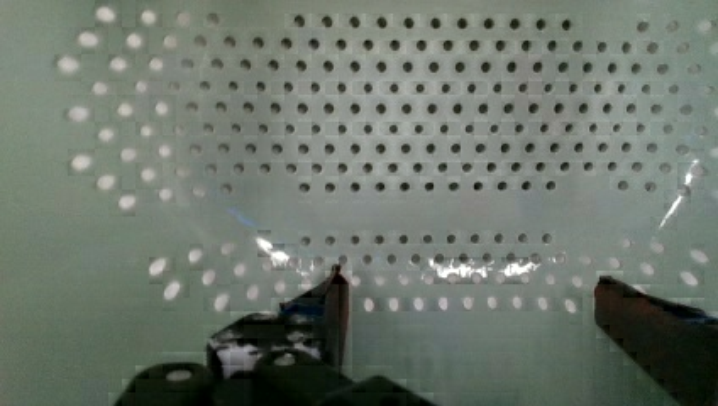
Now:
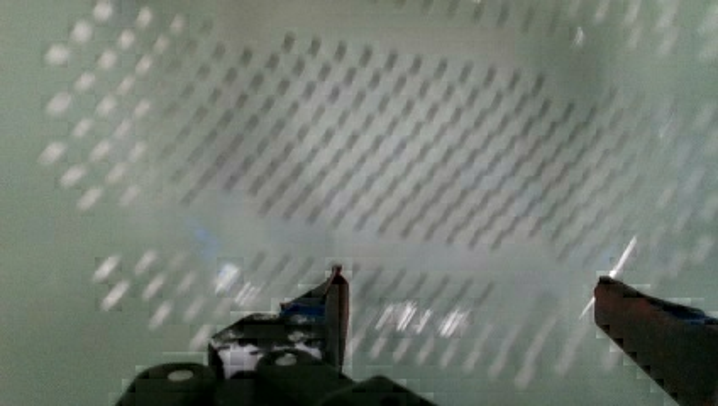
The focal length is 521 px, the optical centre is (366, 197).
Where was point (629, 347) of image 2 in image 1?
on the gripper
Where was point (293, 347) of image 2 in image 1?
on the gripper
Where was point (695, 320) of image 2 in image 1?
on the gripper
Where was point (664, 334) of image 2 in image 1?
on the gripper
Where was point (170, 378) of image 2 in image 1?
on the gripper
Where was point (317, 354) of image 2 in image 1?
on the gripper
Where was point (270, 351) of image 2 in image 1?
on the gripper
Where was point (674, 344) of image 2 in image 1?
on the gripper
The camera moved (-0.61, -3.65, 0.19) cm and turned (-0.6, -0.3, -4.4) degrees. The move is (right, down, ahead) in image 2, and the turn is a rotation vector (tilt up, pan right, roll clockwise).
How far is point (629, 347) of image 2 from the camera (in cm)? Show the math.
Match in image 1: it moves with the camera, so can't triangulate
Depth by eye ≈ 15.0 cm
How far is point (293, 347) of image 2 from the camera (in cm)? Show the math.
Match in image 1: it moves with the camera, so can't triangulate
Depth by eye ≈ 10.8 cm
